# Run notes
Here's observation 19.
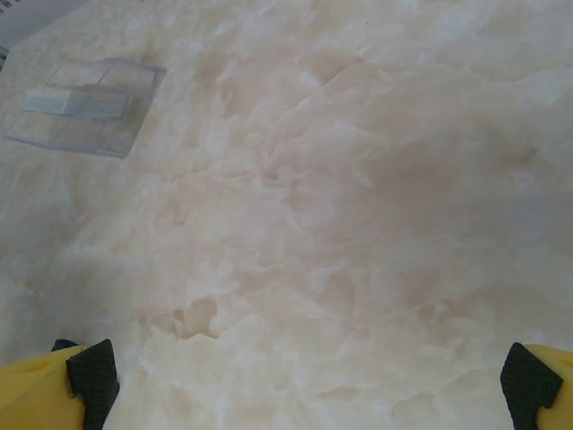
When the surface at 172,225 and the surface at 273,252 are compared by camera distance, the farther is the surface at 172,225.
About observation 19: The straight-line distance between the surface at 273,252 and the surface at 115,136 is 0.24m.
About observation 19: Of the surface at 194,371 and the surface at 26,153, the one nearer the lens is the surface at 194,371.
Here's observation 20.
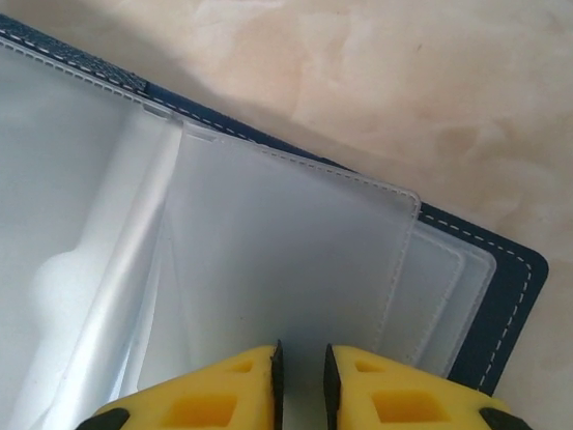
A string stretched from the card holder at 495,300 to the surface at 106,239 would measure 0.09m.
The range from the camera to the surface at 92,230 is 0.10m.
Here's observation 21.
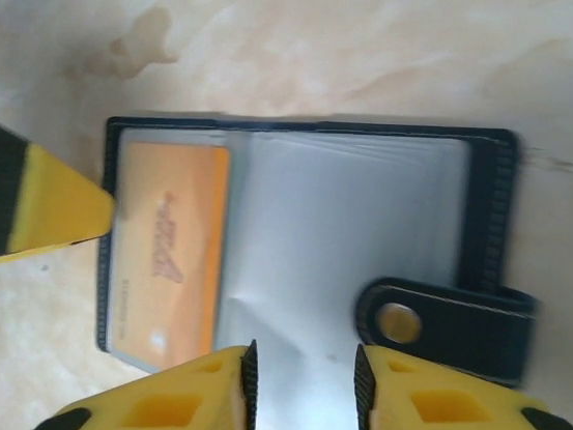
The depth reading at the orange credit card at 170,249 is 0.16m.
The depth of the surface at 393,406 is 0.06m.
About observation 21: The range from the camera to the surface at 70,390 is 0.21m.
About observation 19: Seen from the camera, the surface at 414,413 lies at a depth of 0.19m.
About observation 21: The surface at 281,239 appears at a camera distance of 0.13m.
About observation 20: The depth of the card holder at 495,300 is 0.09m.
